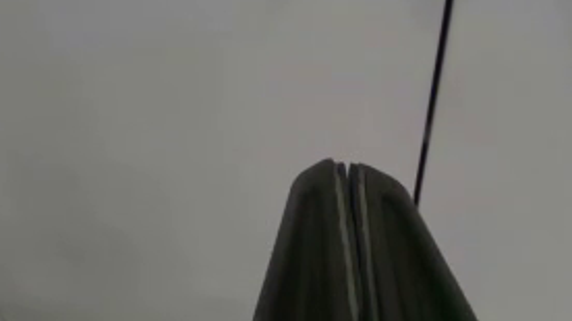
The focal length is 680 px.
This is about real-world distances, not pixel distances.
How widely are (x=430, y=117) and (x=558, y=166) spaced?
0.092 metres

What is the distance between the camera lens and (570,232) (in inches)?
18.23

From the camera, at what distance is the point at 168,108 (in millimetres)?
418

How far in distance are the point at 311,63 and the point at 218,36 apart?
0.175 feet

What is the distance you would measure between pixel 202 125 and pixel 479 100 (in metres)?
0.168

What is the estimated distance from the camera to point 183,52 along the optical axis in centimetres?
38.5

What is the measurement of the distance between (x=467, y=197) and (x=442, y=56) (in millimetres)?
119

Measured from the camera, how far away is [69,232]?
0.524 meters

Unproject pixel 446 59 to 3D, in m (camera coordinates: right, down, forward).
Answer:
(0.088, -0.054, 0.369)

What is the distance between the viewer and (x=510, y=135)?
404mm

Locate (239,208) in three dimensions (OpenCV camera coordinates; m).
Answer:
(-0.032, 0.035, 0.479)

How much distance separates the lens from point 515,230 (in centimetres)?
46.7

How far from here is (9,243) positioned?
1.778ft

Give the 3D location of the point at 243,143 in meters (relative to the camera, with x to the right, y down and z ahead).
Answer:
(-0.026, -0.010, 0.433)

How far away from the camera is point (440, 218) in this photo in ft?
1.530

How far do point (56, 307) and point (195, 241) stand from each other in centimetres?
18.4

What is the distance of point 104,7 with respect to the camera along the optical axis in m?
0.368

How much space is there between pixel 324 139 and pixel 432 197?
0.289ft
